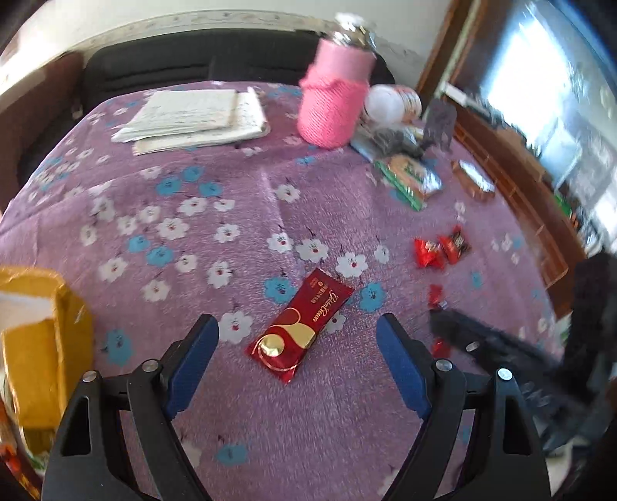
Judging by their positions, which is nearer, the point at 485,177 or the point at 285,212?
the point at 285,212

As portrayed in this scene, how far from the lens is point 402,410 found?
0.137 m

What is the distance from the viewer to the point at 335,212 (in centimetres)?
22.7

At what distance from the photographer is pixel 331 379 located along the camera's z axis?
144mm

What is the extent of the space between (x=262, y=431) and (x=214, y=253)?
0.440 ft

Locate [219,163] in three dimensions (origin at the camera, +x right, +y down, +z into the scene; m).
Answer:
(-0.080, -0.092, 0.225)

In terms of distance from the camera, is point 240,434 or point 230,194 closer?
point 240,434

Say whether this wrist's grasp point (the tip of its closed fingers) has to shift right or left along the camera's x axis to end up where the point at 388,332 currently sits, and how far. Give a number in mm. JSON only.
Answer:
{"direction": "right", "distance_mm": 42}

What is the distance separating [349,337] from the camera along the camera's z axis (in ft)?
0.539

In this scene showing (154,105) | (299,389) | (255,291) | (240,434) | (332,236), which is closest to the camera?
(240,434)

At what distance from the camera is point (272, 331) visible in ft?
0.487

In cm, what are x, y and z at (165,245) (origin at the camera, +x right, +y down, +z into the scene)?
(-10.7, -0.6, 17.3)

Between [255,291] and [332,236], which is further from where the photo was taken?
[332,236]

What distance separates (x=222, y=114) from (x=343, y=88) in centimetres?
17.7

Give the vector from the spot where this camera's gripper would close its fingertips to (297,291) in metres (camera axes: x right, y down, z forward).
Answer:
(0.001, -0.007, 0.041)

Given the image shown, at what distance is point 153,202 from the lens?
0.614 ft

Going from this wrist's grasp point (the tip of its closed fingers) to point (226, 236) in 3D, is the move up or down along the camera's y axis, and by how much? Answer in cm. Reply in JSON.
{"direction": "up", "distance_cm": 4.8}

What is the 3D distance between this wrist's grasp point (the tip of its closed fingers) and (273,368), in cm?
4.2

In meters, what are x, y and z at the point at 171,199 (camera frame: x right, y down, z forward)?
(-0.116, -0.050, 0.195)

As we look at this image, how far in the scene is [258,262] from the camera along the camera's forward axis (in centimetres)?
18.2

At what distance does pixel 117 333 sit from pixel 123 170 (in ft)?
0.613

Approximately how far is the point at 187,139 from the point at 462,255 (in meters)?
0.373

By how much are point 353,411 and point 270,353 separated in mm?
72

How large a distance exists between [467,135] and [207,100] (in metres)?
1.217

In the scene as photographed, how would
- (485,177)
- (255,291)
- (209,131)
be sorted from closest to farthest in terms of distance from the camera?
(255,291)
(209,131)
(485,177)

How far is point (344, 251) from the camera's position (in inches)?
8.07

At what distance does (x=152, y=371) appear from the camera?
0.065 m
